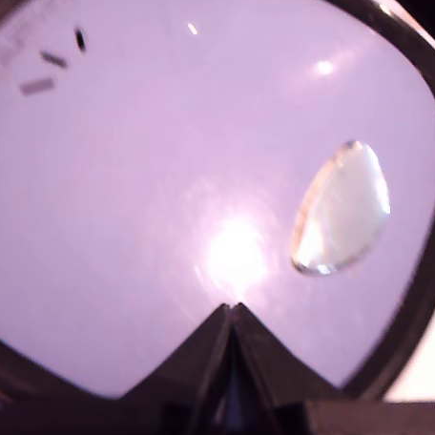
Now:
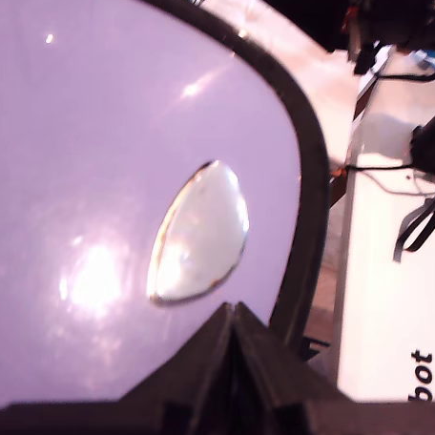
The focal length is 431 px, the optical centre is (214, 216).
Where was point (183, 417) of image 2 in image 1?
on the gripper
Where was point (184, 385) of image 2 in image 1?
on the gripper
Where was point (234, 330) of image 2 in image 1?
on the gripper
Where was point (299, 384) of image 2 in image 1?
on the gripper
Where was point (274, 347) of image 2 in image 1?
on the gripper
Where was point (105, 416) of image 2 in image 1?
on the gripper
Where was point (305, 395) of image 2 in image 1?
on the gripper
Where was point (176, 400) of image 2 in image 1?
on the gripper
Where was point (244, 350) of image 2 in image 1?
on the gripper
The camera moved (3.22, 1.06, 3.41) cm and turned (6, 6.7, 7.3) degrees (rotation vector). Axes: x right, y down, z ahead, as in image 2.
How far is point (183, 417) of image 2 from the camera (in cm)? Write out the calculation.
Same point in image 1: it moves with the camera, so can't triangulate
Depth by eye ≈ 6.8 cm
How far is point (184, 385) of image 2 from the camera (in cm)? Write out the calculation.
Same point in image 1: it moves with the camera, so can't triangulate
Depth by eye ≈ 8.5 cm
